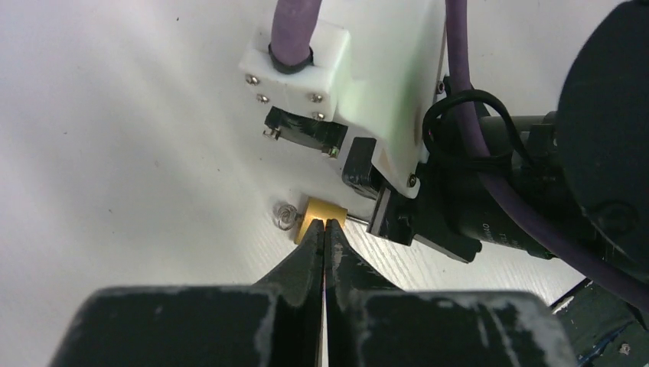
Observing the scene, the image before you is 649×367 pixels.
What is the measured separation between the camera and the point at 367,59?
90 millimetres

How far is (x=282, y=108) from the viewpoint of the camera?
0.10 m

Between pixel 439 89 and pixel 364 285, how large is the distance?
0.307 ft

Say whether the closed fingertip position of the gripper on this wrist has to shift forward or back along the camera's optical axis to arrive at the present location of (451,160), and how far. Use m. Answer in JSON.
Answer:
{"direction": "back", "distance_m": 0.019}

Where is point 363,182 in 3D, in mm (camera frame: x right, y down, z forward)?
(14, -1, 137)

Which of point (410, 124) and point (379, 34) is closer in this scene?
point (379, 34)

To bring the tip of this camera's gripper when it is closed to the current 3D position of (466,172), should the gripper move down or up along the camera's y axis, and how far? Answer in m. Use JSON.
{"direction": "up", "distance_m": 0.023}

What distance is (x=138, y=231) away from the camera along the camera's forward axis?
0.750 ft

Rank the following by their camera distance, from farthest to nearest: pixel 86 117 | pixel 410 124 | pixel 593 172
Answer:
1. pixel 86 117
2. pixel 410 124
3. pixel 593 172

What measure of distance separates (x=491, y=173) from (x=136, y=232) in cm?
22.5

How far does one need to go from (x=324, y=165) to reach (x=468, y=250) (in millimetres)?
126

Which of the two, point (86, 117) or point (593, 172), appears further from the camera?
point (86, 117)

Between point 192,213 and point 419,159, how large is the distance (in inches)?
6.82

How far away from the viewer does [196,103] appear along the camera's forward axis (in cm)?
23.5

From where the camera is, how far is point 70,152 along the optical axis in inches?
8.58

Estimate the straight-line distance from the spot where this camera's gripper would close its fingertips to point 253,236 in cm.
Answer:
11.3

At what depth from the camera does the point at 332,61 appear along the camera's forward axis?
0.08 m

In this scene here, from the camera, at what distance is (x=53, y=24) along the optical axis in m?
0.21

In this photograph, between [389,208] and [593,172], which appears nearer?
[593,172]

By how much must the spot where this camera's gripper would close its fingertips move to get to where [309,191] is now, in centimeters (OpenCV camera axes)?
(-1.3, -1.3, 10.6)

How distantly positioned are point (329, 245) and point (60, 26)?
0.24 m

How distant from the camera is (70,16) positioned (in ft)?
0.71

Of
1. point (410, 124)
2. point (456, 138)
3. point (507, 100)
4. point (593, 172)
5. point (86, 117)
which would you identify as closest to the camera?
point (593, 172)

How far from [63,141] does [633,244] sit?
0.29m

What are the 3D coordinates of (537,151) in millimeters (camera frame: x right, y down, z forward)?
(72, -11, 114)

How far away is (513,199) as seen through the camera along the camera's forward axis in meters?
0.12

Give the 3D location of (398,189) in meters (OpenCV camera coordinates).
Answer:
(0.026, 0.002, 0.124)
